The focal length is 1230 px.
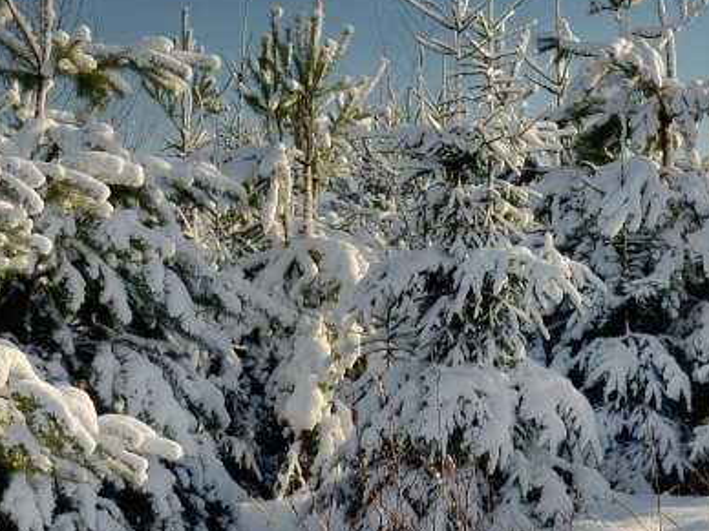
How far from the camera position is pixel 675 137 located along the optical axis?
32.6 feet

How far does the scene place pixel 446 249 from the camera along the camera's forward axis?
8.55 meters

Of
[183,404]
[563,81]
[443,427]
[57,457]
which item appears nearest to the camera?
[57,457]

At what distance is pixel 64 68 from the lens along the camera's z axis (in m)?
8.38

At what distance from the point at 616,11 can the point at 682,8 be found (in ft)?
2.07

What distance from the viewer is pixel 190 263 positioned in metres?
8.63

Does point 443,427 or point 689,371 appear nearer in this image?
point 443,427

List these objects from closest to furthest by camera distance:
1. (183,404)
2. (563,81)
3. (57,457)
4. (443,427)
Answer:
(57,457)
(443,427)
(183,404)
(563,81)

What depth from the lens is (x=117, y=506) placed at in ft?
26.3

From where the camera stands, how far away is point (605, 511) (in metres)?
7.66

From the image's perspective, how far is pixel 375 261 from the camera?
9.83 m

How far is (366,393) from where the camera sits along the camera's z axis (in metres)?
8.89

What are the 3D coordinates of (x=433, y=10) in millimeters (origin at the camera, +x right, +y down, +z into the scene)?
(635, -2072, 9923)

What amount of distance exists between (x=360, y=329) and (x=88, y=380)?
2.22 meters

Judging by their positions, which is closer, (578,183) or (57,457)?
(57,457)

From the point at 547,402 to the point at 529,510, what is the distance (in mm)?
819

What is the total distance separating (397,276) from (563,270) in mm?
1148

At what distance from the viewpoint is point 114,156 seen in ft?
23.8

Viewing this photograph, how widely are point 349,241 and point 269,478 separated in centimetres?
201

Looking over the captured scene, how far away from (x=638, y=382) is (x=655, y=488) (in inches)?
30.2

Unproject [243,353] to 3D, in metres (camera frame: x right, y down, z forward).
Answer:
(-0.88, 0.72, 10.93)

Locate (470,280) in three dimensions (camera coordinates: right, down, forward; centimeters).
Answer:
(77, 10, 819)

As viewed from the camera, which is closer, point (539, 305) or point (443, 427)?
point (443, 427)
